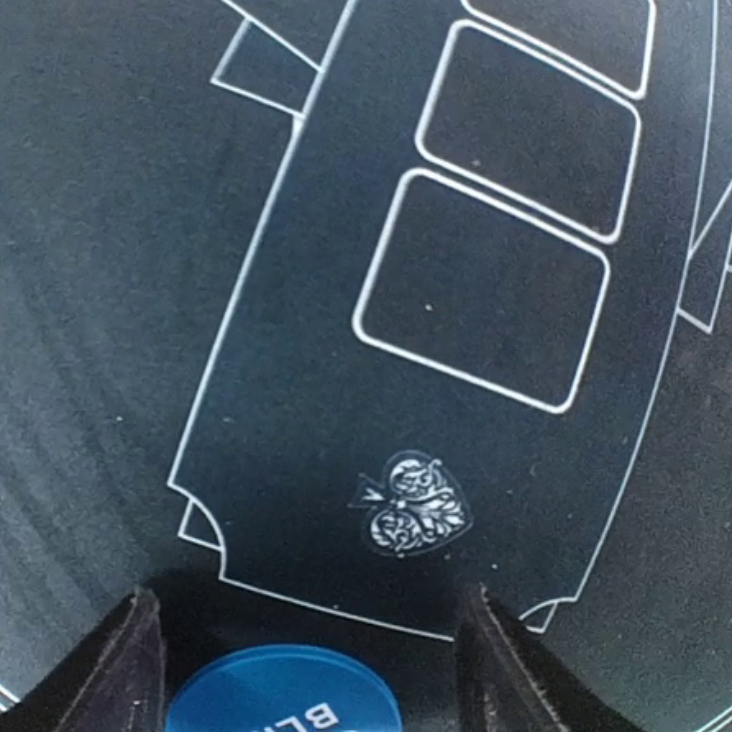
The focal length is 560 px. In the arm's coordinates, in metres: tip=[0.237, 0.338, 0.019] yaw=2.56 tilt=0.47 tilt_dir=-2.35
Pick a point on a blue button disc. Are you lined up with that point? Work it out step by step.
Blue button disc: pixel (278, 686)
Going straight down, the gripper lands at: (309, 617)
Error right in the image ≈ -0.006 m
Error up in the image ≈ -0.012 m
Image right, in the arm's axes = (cos(yaw), sin(yaw)) = (cos(2.56), sin(2.56)) = (-0.836, 0.549)
Image up, in the arm's axes = (-sin(yaw), cos(yaw)) = (-0.549, -0.836)
Move = error right · image right + error up · image up = -0.006 · (-0.836, 0.549) + (-0.012) · (-0.549, -0.836) = (0.012, 0.007) m
Target = tip + move = (0.237, 0.338) + (0.012, 0.007) = (0.249, 0.345) m
Length of the move = √(0.012² + 0.007²) = 0.014 m
Lined up (within 0.02 m)? 0.014 < 0.02, so yes
